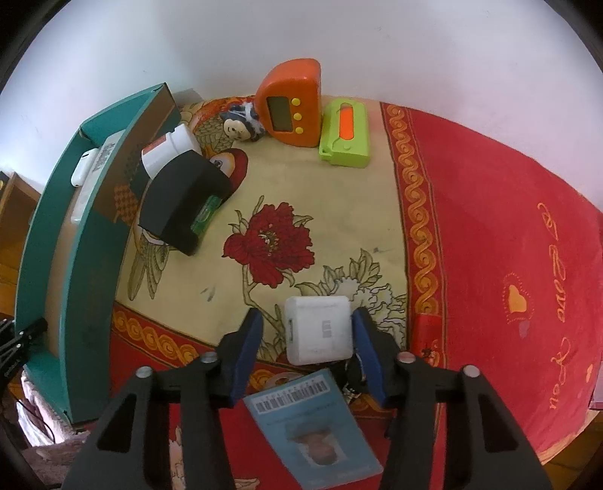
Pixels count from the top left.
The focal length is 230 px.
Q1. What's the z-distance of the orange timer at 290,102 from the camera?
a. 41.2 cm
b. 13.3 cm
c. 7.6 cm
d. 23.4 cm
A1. b.

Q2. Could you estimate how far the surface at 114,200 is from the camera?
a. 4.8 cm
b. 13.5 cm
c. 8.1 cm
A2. b.

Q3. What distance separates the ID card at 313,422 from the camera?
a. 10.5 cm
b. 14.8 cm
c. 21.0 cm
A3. a.

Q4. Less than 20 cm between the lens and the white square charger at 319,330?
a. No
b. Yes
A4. b.

